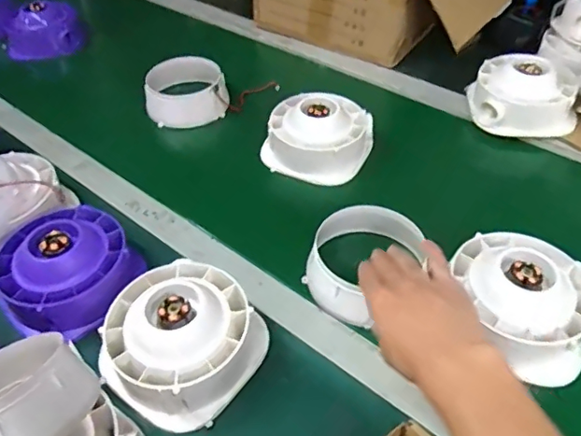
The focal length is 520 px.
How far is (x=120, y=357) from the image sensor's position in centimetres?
45.5

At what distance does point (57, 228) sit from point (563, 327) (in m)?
0.50

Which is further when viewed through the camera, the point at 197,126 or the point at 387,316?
the point at 197,126

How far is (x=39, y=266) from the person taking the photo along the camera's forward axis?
0.52m

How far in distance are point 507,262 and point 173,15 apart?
3.731 ft

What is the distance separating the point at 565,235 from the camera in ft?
2.49

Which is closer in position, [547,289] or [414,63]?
[547,289]

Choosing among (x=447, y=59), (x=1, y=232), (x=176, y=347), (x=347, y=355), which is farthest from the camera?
(x=447, y=59)

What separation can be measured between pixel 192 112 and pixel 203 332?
0.41 m

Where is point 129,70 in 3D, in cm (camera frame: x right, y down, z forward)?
(-41.6, -38.1, 131.8)

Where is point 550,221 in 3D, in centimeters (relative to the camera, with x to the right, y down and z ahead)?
(37.5, 0.5, 76.7)

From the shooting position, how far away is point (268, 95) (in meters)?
0.81

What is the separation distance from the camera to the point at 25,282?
513 millimetres

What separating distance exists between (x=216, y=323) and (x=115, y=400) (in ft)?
0.35

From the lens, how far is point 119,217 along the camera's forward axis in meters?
0.65

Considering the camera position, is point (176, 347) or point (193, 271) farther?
point (193, 271)

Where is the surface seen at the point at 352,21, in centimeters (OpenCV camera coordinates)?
(9.9, -31.6, 82.2)

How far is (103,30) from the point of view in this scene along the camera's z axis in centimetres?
124.9

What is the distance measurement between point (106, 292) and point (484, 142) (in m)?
0.57

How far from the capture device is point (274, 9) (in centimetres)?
89.2

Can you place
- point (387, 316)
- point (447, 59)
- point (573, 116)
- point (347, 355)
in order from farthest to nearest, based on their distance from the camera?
point (447, 59)
point (573, 116)
point (347, 355)
point (387, 316)

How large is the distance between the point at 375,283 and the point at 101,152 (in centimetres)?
112.1

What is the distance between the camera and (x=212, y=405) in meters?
0.47
